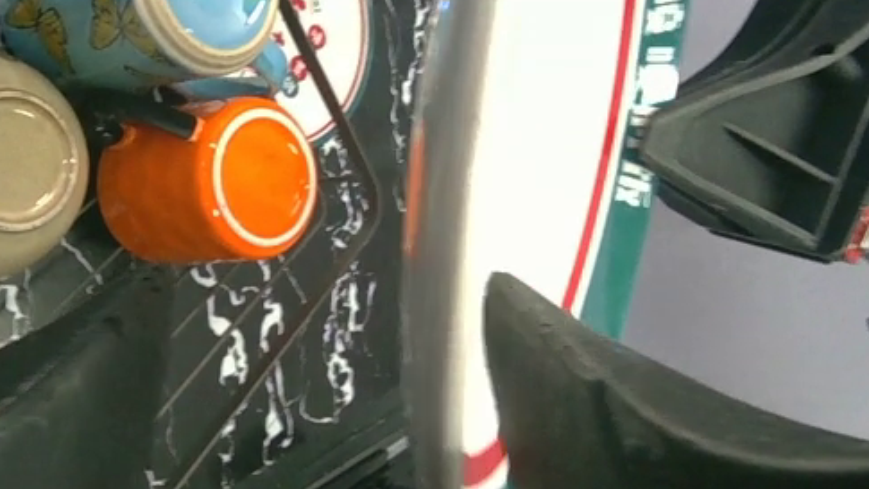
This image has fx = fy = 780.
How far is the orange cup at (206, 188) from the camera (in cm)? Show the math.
True size: about 7.8 cm
Opposite edges: (202, 103), (211, 260)
Size in pixels = sqrt((211 - 202)^2 + (260 - 103)^2) = 157 px
Depth = focal length * true size / size in pixels = 780 * 7.8 / 157 = 38.8 cm
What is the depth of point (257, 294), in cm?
52.5
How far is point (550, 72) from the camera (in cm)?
19.1
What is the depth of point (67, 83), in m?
0.377
